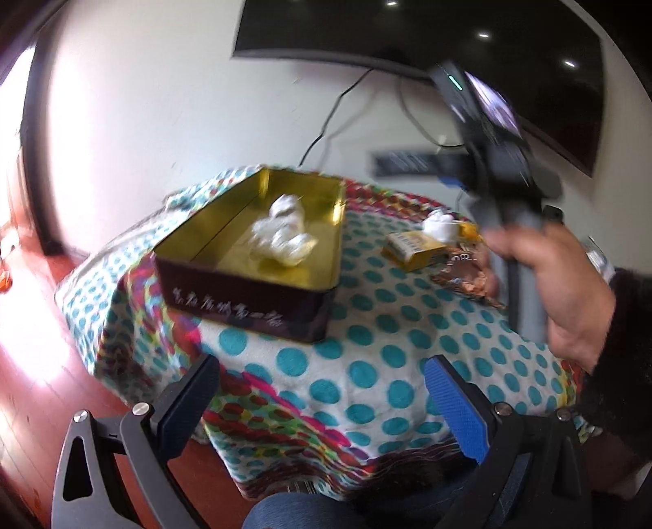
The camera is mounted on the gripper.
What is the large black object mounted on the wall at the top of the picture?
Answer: It is a flat-screen television.
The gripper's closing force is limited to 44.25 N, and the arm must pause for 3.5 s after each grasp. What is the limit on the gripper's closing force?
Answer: 44.25 N.
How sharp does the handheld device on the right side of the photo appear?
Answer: Blurred by motion.
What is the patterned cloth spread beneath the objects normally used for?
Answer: It is normally used to cover and protect a surface such as a table.
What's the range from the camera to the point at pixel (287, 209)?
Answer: The depth is 29.0 cm.
